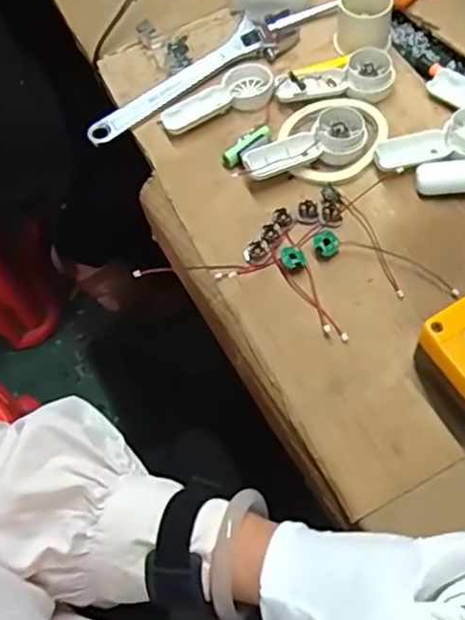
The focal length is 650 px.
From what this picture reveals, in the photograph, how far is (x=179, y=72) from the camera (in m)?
0.619

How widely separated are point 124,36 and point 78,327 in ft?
2.412

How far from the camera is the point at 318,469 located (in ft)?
1.479

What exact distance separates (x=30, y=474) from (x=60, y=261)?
949mm

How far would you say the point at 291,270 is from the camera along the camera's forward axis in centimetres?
51.2

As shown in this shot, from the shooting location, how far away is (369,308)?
19.61 inches

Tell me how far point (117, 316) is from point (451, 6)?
2.807 feet

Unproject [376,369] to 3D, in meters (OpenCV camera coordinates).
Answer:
(0.105, 0.043, 0.471)

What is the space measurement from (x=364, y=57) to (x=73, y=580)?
0.483 metres

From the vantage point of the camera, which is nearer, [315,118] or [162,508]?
[162,508]

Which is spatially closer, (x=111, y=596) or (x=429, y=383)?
(x=111, y=596)

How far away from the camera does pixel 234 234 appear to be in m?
0.531

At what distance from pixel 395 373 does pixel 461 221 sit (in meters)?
0.149

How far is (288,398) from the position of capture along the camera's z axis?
0.464m

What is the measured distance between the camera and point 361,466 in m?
0.437

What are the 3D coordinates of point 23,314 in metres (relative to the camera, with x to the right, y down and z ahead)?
(-0.377, 0.005, 1.214)

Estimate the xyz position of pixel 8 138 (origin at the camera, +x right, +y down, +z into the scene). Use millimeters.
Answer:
(-279, -216, 819)

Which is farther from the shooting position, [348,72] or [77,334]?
[77,334]

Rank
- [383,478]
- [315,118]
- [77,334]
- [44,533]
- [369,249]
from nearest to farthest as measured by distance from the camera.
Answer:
[44,533], [383,478], [369,249], [315,118], [77,334]

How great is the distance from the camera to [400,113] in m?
0.579

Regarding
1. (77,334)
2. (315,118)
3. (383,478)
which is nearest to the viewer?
(383,478)

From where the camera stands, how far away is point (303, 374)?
0.476 metres

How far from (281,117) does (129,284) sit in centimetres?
73.4
